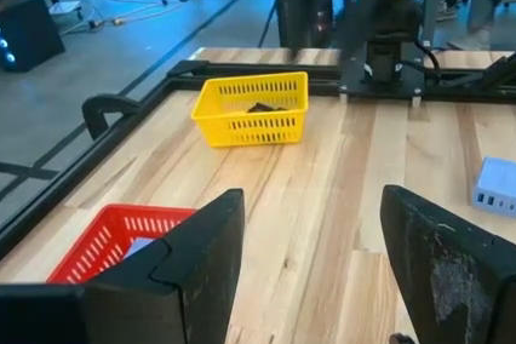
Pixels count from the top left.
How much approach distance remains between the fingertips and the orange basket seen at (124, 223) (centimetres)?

~23.5cm

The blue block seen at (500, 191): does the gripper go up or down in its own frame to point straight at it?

down

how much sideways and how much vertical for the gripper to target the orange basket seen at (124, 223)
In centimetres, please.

left by 16.5cm and down by 15.6cm

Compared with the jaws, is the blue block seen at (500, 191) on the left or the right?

right

